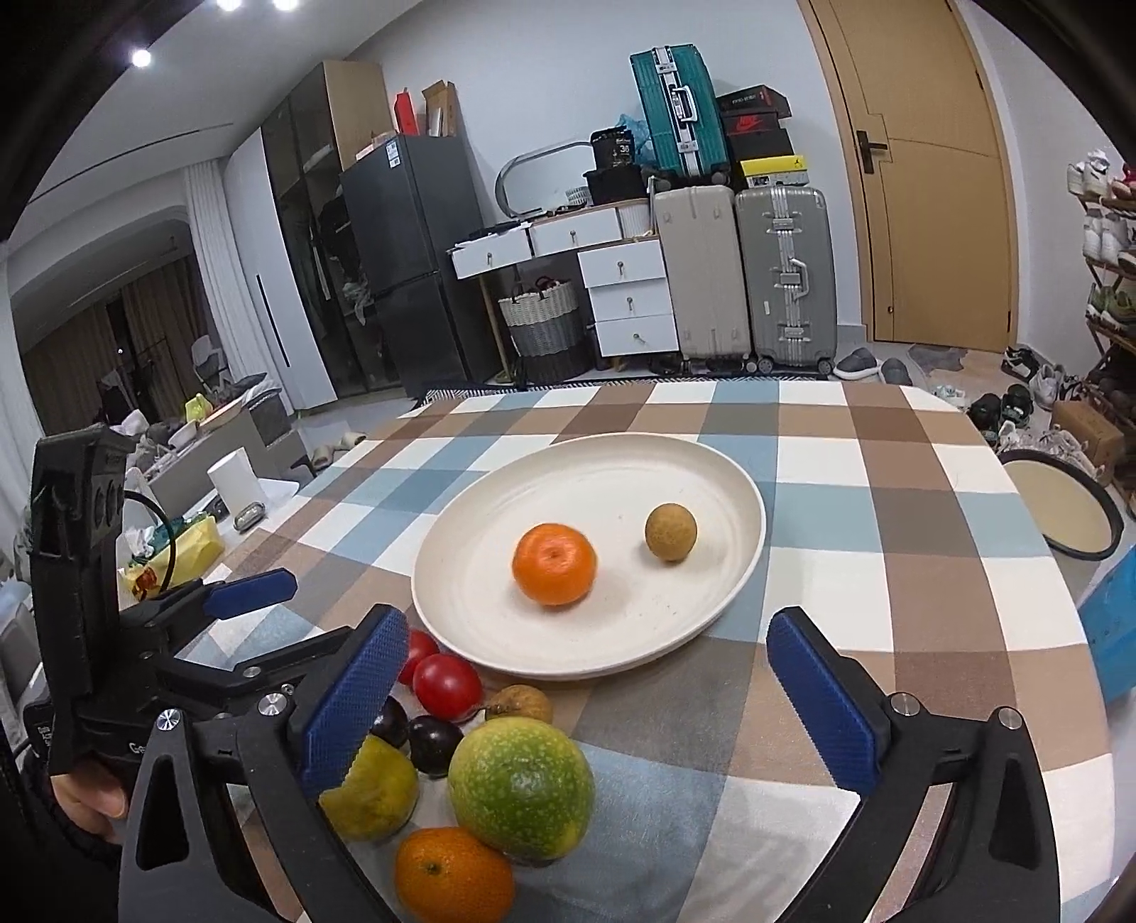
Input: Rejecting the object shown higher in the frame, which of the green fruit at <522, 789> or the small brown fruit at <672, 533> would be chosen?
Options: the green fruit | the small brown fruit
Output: the green fruit
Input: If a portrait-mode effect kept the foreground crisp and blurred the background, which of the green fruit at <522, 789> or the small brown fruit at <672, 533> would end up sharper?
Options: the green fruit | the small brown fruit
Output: the green fruit
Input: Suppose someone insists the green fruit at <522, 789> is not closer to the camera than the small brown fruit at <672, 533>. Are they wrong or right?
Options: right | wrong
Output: wrong
